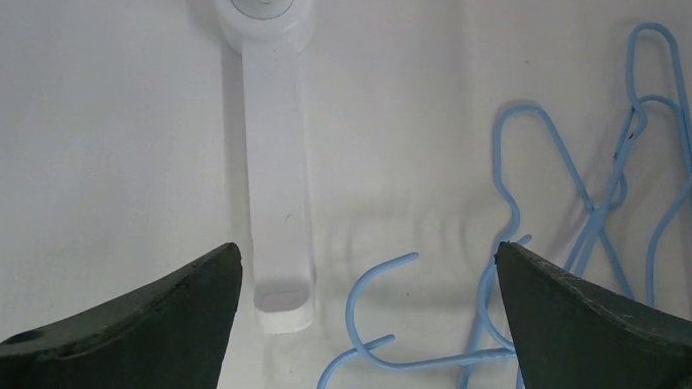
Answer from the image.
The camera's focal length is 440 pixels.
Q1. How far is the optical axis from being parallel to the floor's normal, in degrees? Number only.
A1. 12

